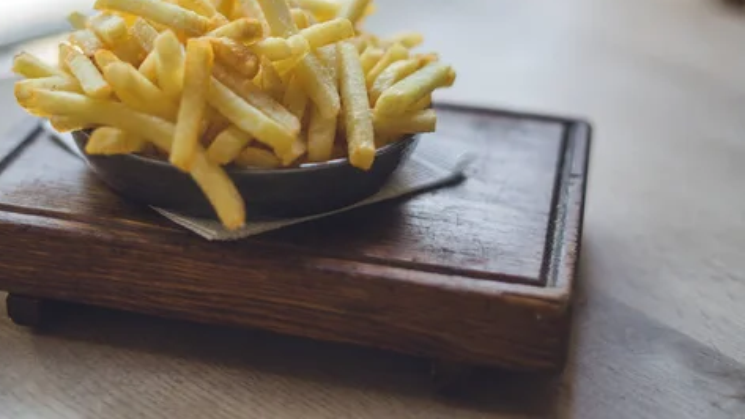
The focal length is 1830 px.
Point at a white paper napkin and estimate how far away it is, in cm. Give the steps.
Pixel: (404, 181)
Endpoints: (60, 144), (467, 172)
Apparent span = √((467 - 60)² + (172 - 144)²) = 408 px
Real span ≈ 16.6 cm
Distance = focal length × real span / apparent span = 1830 × 16.6 / 408 = 74.5 cm
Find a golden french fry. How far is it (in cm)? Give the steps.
Pixel: (155, 136)
Endpoints: (37, 90), (244, 207)
Apparent span = √((244 - 37)² + (207 - 90)²) = 238 px
Real span ≈ 8.5 cm
Distance = focal length × real span / apparent span = 1830 × 8.5 / 238 = 65.4 cm
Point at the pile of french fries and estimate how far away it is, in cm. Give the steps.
Pixel: (233, 79)
Endpoints: (13, 66), (451, 82)
Apparent span = √((451 - 13)² + (82 - 66)²) = 438 px
Real span ≈ 16.0 cm
Distance = focal length × real span / apparent span = 1830 × 16.0 / 438 = 66.8 cm
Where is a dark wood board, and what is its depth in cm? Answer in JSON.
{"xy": [300, 271], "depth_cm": 66.1}
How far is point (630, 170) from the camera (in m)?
0.89
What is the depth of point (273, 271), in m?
0.66
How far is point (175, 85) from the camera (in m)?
0.65
